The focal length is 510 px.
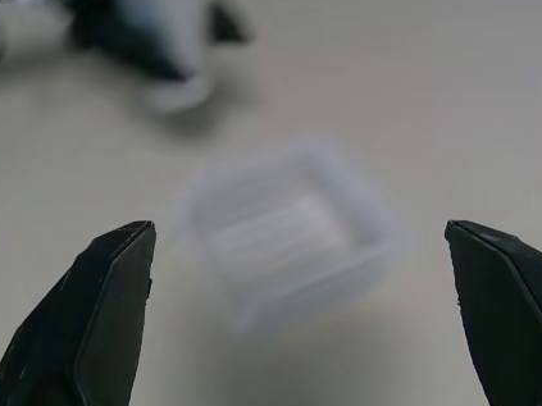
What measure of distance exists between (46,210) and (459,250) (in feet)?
0.881

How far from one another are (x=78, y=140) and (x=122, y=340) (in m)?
0.289

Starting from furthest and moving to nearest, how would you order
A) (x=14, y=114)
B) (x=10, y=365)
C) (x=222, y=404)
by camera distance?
(x=14, y=114) > (x=222, y=404) > (x=10, y=365)

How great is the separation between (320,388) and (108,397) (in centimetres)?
16.7

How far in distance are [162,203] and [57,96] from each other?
0.148 meters

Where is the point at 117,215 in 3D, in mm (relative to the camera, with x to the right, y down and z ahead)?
(-96, 8, 313)

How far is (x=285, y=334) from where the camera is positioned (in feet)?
0.848

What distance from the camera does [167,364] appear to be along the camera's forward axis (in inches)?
9.80

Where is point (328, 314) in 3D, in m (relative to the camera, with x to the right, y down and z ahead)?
(0.030, 0.058, 0.263)

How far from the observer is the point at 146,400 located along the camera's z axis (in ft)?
0.775

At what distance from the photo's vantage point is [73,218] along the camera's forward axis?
31.1 cm

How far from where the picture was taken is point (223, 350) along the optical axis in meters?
0.254

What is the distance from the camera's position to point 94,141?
355mm

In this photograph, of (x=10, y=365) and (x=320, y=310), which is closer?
(x=10, y=365)

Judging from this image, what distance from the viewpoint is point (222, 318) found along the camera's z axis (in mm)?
264

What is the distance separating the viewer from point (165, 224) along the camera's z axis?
30.6 centimetres

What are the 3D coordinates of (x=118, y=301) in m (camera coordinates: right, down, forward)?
(-0.029, 0.019, 0.096)

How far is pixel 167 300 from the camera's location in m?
0.274

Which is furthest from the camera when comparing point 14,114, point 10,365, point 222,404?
point 14,114

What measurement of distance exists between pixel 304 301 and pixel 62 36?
34.1 centimetres

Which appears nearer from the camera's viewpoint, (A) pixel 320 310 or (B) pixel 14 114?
(A) pixel 320 310

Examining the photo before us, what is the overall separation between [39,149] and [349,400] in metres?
0.264

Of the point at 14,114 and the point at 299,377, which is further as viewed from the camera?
the point at 14,114
